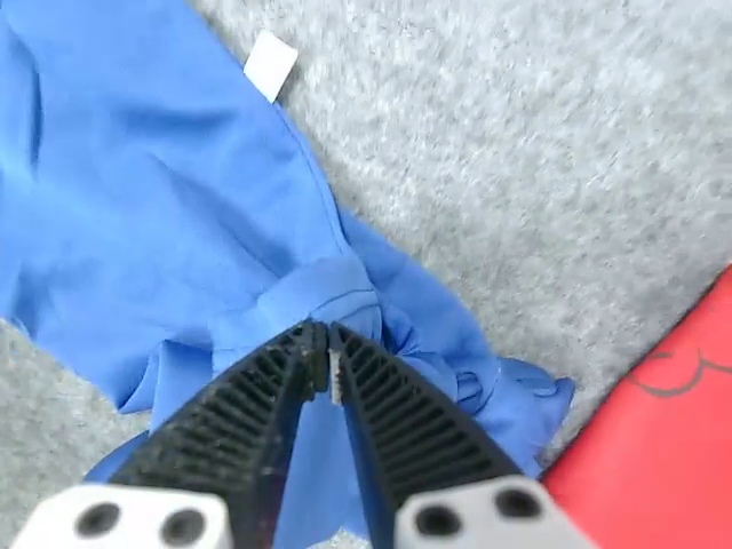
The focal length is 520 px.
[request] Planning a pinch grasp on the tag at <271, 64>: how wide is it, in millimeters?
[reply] 15 mm
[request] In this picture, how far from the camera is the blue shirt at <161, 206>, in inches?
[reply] 7.3 in
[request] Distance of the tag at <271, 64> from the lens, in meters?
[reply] 0.182 m
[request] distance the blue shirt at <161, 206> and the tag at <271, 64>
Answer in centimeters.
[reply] 6.3 cm
